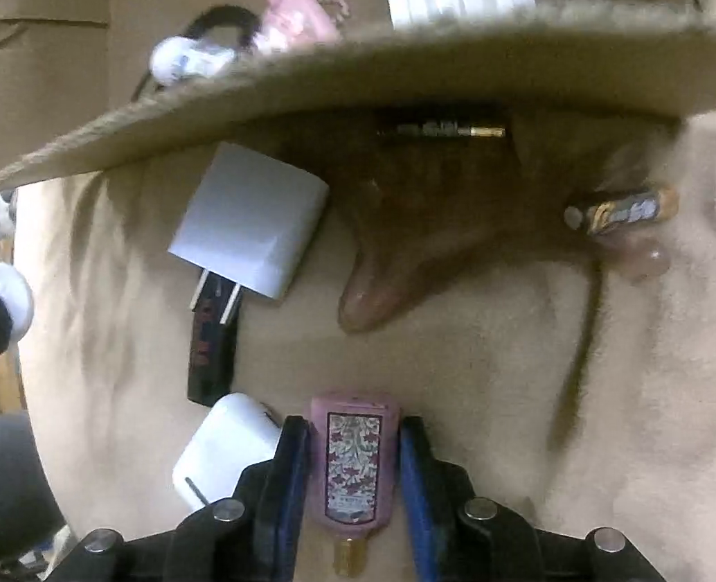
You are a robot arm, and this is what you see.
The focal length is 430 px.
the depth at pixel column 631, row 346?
9.7 cm.
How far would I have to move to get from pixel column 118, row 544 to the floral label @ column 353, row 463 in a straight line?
6.8 cm.
